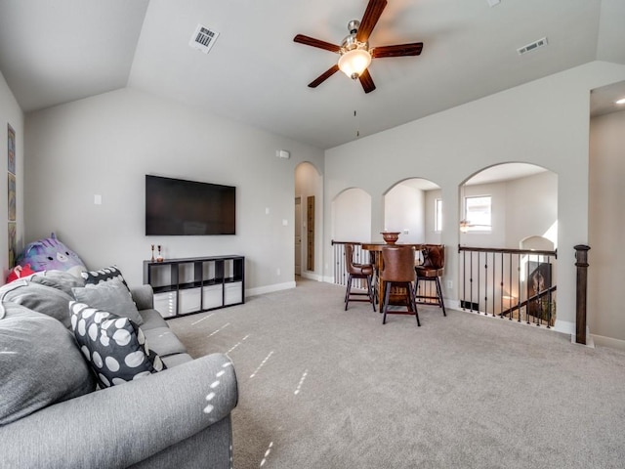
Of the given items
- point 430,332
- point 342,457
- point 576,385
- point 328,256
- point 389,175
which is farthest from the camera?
point 328,256

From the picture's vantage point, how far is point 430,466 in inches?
53.9

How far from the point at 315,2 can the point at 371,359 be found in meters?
3.18

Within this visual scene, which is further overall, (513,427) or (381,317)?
(381,317)

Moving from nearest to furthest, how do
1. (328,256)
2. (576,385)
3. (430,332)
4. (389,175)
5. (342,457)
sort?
(342,457) → (576,385) → (430,332) → (389,175) → (328,256)

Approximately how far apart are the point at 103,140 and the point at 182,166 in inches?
38.5

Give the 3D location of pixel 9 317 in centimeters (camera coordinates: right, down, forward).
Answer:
(-116, 31, 102)

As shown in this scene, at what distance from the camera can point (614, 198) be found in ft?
11.6

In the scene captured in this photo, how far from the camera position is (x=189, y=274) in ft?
13.6

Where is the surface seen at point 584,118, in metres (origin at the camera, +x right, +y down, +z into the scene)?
(3.13, -1.33, 3.09)

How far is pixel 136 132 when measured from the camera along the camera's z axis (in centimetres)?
372

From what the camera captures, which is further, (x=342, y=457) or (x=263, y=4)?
(x=263, y=4)

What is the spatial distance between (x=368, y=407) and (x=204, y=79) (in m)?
3.99

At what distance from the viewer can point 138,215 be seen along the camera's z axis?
372 centimetres

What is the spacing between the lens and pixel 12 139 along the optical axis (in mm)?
2549

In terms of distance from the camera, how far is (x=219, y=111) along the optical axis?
14.3ft

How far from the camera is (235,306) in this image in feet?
13.9

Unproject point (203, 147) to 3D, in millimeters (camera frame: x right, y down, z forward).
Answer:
(-1761, -1413, 4344)

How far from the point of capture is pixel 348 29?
2.58 m

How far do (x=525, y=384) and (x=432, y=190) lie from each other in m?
8.39

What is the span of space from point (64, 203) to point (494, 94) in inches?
226

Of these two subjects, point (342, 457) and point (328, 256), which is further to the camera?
point (328, 256)

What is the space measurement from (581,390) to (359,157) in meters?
4.65
